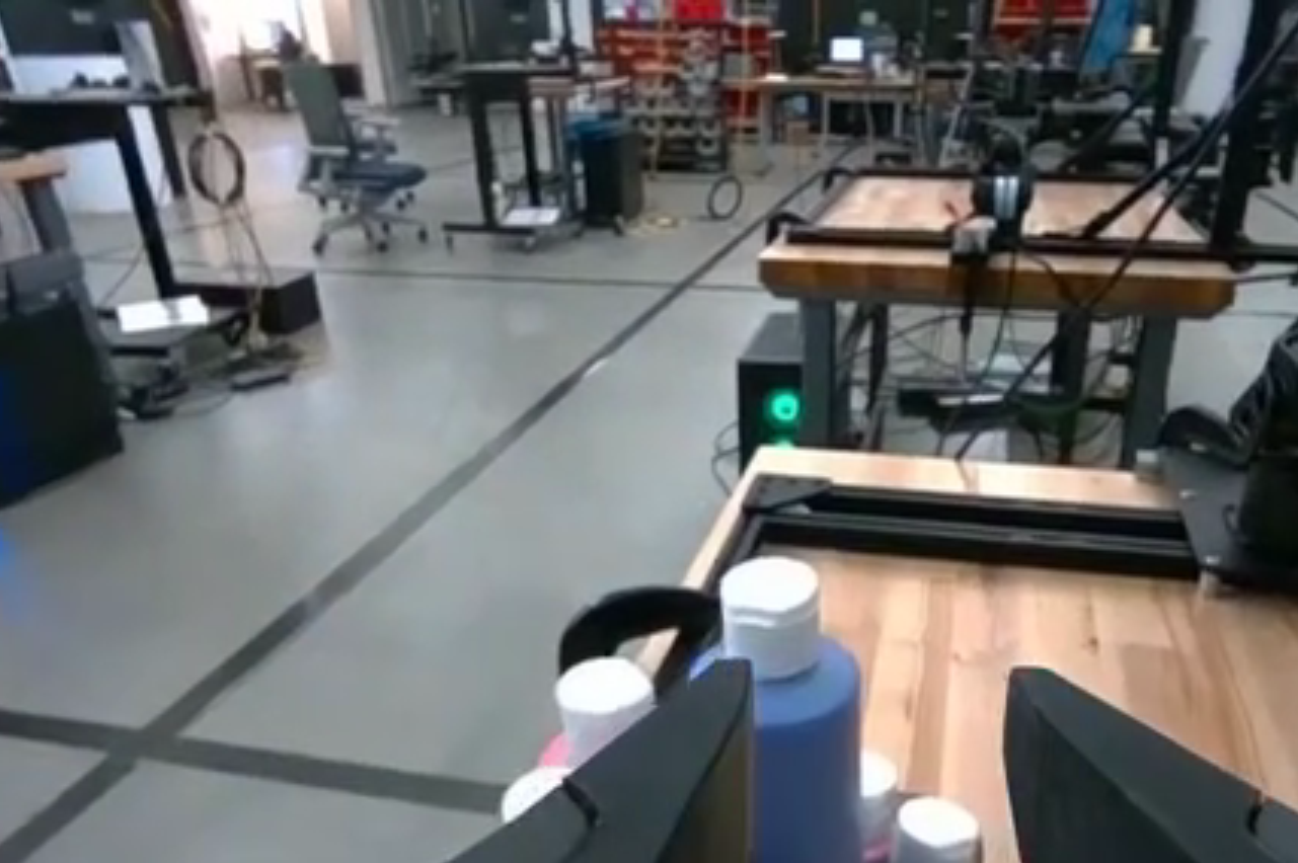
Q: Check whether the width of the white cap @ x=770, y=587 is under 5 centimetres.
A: yes
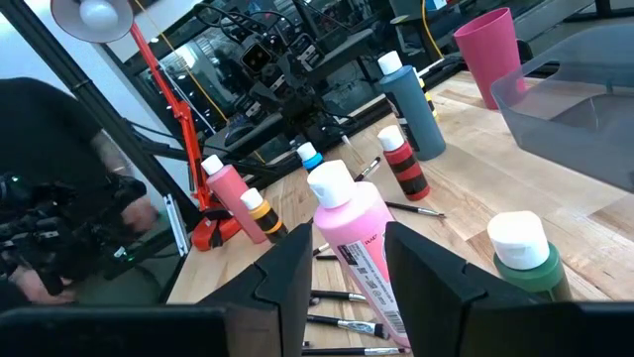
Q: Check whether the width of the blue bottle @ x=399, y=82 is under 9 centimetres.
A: yes
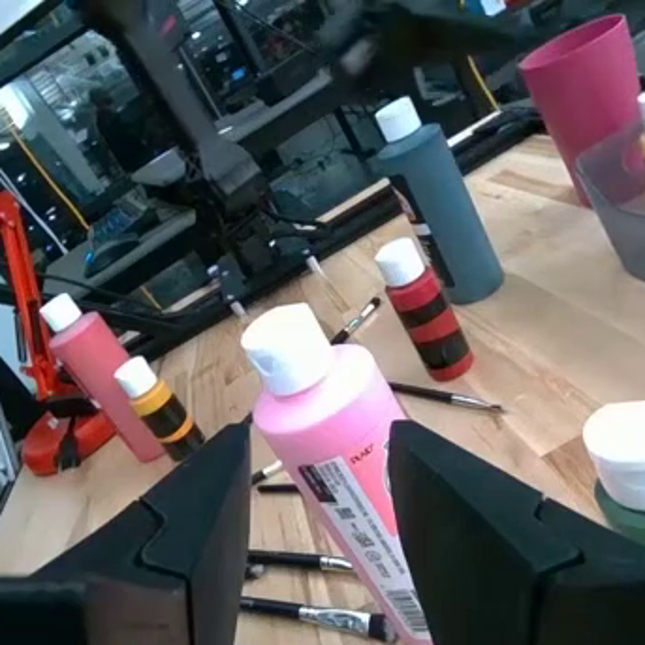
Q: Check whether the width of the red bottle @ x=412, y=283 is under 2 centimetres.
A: no
